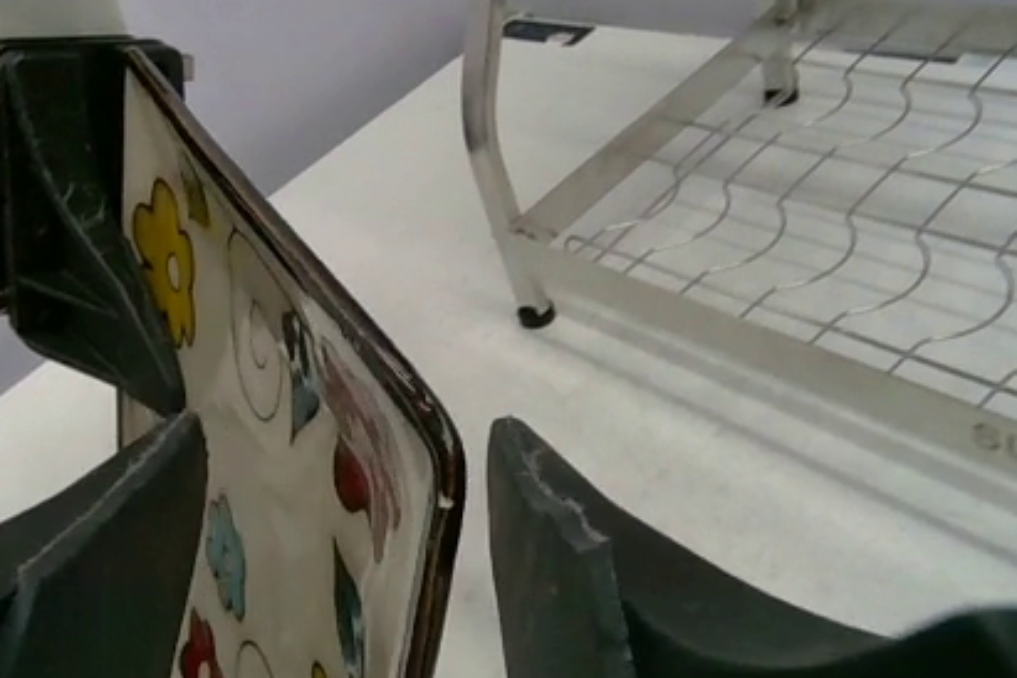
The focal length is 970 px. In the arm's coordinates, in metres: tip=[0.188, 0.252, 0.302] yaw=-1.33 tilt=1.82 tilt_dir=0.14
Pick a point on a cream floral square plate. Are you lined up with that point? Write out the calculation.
Cream floral square plate: at (337, 468)
Going straight down, the gripper lands at: (375, 500)
Offset right in the image ~ -0.012 m
Offset up in the image ~ 0.026 m
Image right, in the arm's axes = (cos(yaw), sin(yaw)) = (cos(-1.33), sin(-1.33)) = (0.238, -0.971)
Image up, in the arm's axes = (-sin(yaw), cos(yaw)) = (0.971, 0.238)
Move = offset right * image right + offset up * image up = -0.012 * (0.238, -0.971) + 0.026 * (0.971, 0.238) = (0.022, 0.018) m
Target = tip + move = (0.188, 0.252) + (0.022, 0.018) = (0.210, 0.270) m
Distance to move = sqrt(0.022**2 + 0.018**2) = 0.028 m
Lined up (within 0.02 m)? 0.028 >= 0.02, so no
